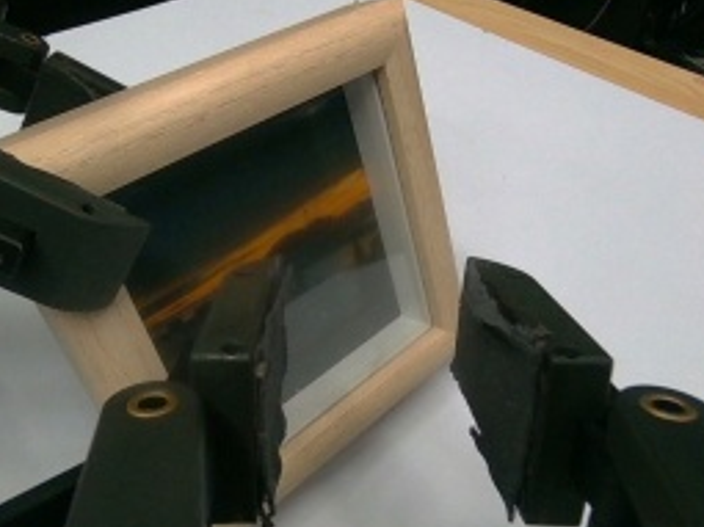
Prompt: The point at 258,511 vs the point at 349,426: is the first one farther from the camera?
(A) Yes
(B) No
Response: B

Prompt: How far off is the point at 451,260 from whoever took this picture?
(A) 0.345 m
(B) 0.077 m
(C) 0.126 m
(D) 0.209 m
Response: D

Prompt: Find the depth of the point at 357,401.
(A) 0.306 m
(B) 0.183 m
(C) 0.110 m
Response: B

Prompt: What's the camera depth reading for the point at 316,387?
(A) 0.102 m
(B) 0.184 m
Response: B

